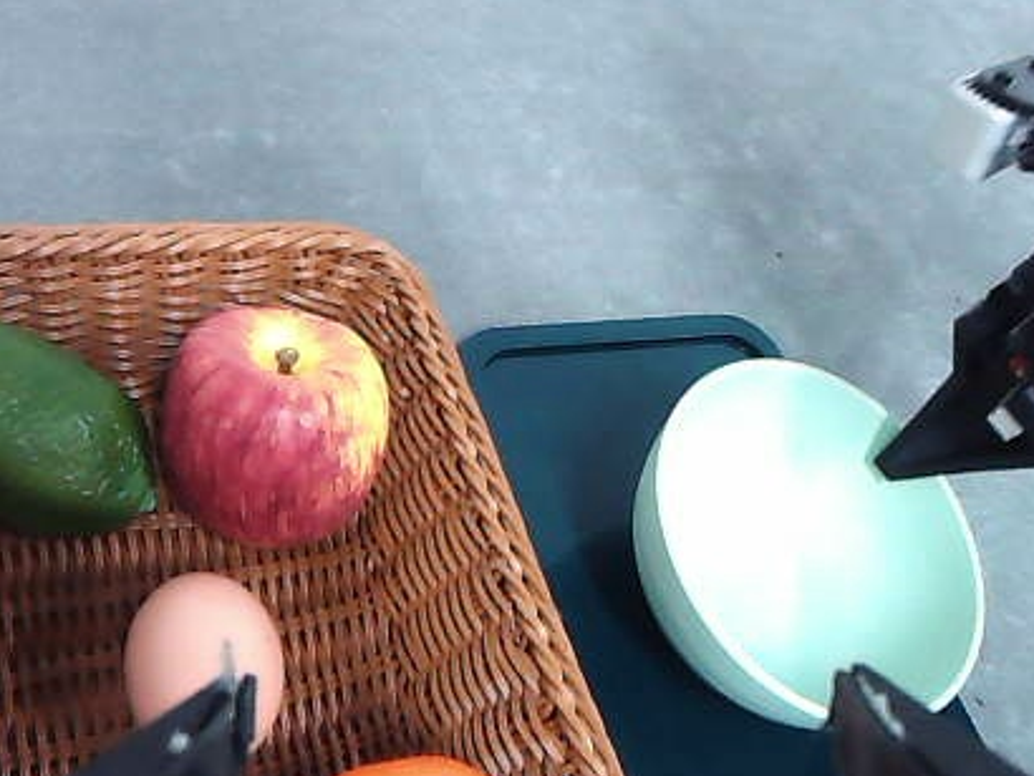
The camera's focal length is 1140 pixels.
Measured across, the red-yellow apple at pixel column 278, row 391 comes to 6.7 cm.
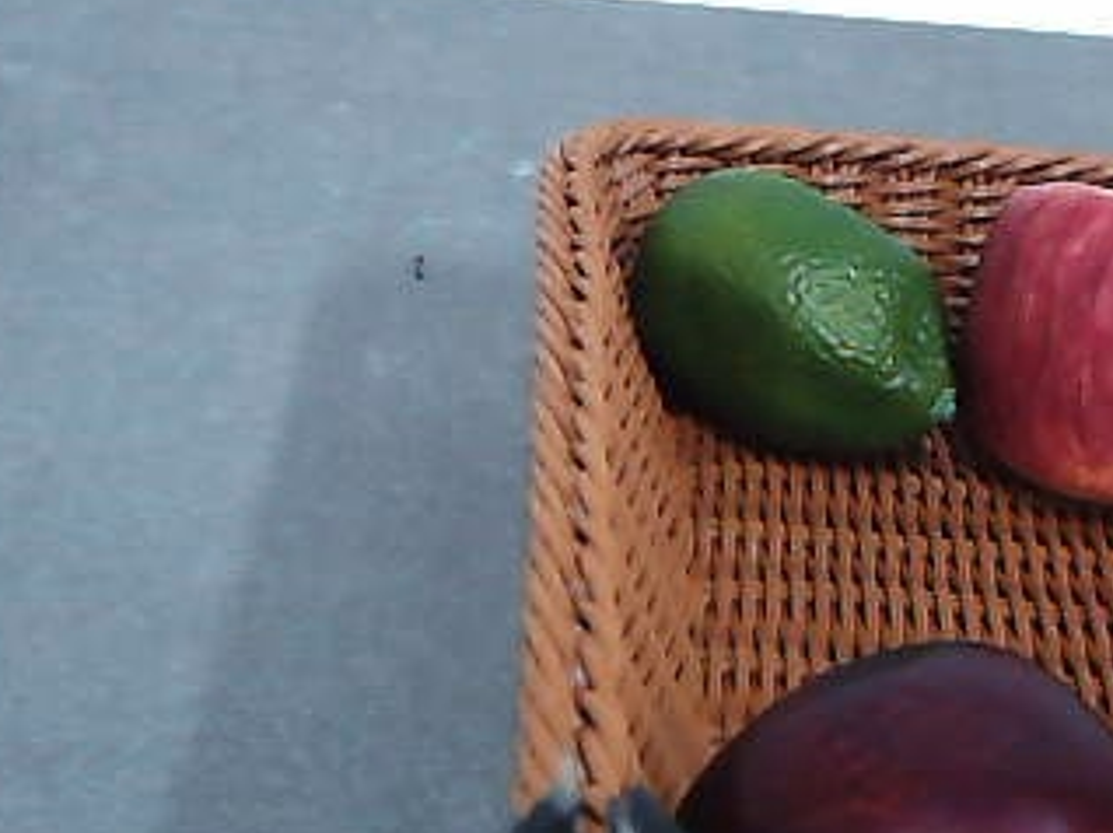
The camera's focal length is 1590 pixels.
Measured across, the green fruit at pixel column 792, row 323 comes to 5.7 cm.
